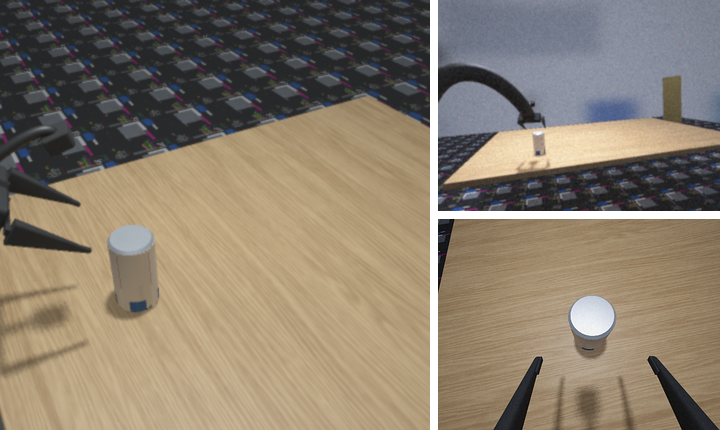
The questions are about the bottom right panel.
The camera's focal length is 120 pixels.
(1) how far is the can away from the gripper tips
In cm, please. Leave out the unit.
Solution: 5.9
